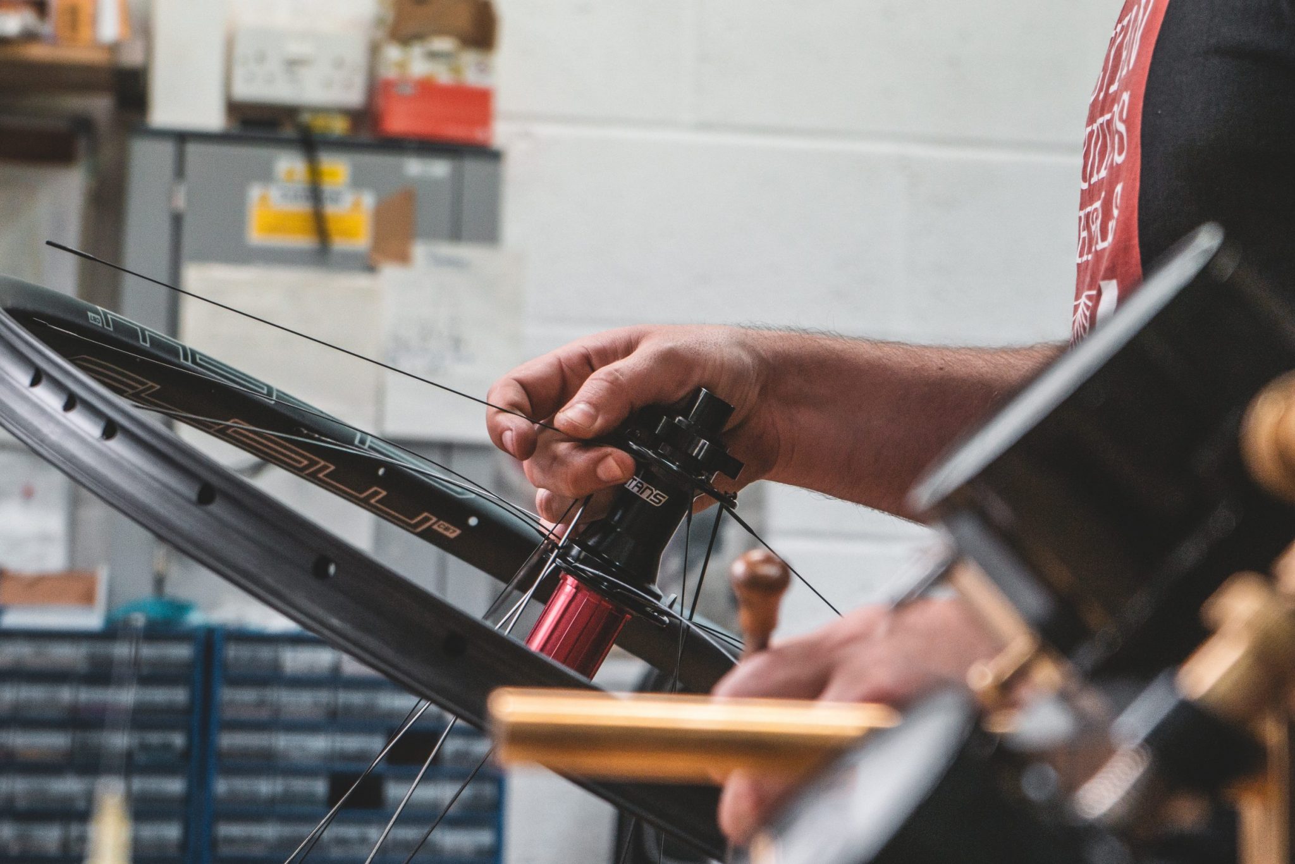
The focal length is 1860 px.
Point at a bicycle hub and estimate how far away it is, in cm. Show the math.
Location: (635, 530)
Opposite edges: (559, 662), (712, 395)
Span in the image = √((712 - 559)² + (662 - 395)²) = 308 px
True span ≈ 13.8 cm
Depth = focal length × true span / span in the image = 1860 × 13.8 / 308 = 83.3 cm
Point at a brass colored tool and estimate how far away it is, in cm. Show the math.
Location: (672, 732)
Opposite edges: (494, 732), (894, 724)
Span in the image = √((894 - 494)² + (732 - 724)²) = 400 px
True span ≈ 11.2 cm
Depth = focal length × true span / span in the image = 1860 × 11.2 / 400 = 52.1 cm
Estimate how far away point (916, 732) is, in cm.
52.1
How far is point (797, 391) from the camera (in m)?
1.00
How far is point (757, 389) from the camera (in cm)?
96.3
